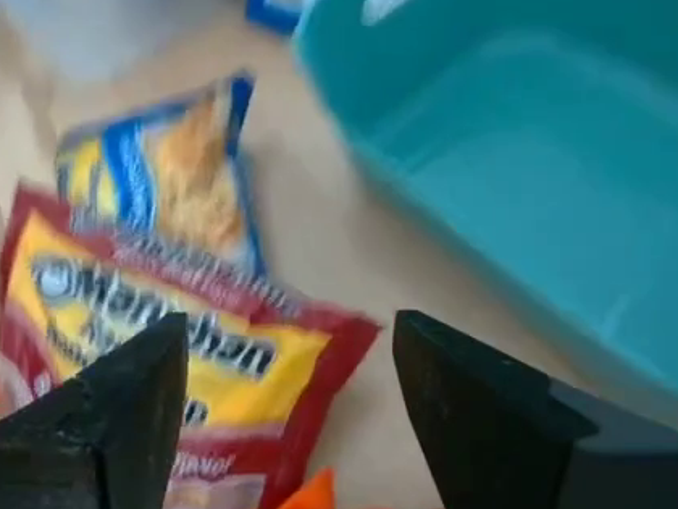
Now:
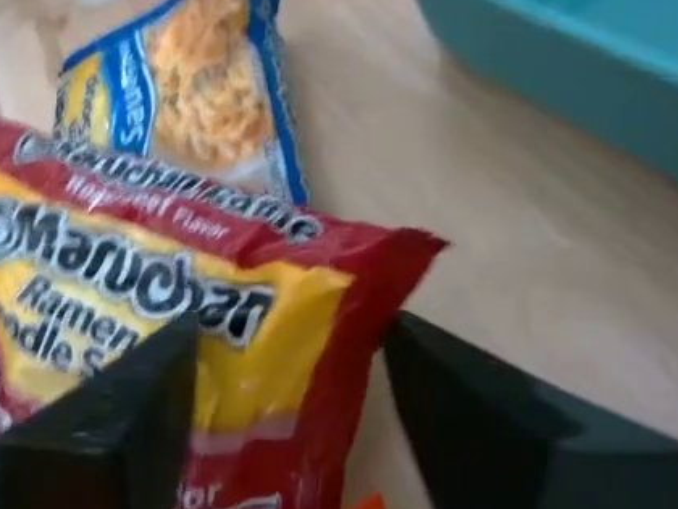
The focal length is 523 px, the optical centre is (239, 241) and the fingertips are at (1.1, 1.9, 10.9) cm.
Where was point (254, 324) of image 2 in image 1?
[258, 362]
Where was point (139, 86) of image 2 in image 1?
[141, 178]
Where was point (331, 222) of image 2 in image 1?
[310, 301]
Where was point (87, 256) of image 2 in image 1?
[132, 303]
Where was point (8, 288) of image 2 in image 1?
[71, 324]
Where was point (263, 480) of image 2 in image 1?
[258, 463]
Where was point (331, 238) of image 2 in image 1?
[314, 313]
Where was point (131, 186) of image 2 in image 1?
[165, 260]
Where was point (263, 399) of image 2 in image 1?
[264, 412]
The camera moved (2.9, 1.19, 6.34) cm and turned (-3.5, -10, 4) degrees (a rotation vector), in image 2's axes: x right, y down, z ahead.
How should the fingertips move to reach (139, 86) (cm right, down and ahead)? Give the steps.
Match in image 1: (141, 178)
Lens distortion: small
Corrected for the turn = (141, 178) rotated by (3.5, 10, -4) degrees = (228, 150)
Disparity in x = 228 - 139 = 89 px
Pixels from centre = 228 - 239 = -11 px
Depth = (focal length * move right - pixels from centre * move ahead) / disparity = (523 * 2.9 - (-11) * 6.34) / 89 = (1516.7 - (-69.74)) / 89 = 1586.44 / 89 = 17.8 cm
Right of the camera = (x - centre x) * depth / focal length = (139 - 239) * 17.8 / 523 = -3.4 cm
Down from the camera = (y - centre y) * depth / focal length = (86 - 241) * 17.8 / 523 = -5.3 cm
Offset = (right, down, depth) - fingertips = (-3.4, -5.3, 17.8) - (1.1, 1.9, 10.9) = (-4.5, -7.2, 6.9) cm
Would closing now pinch that exact spot? no
